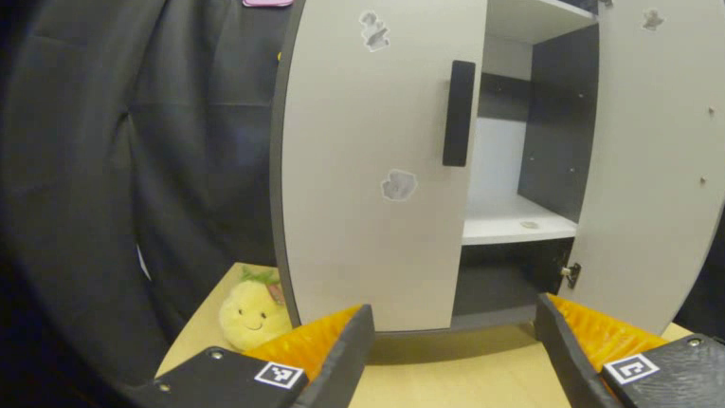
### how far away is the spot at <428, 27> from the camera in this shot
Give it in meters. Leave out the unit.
0.340

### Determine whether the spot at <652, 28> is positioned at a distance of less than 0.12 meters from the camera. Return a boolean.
False

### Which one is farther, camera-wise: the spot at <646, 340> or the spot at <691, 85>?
spot at <691, 85>

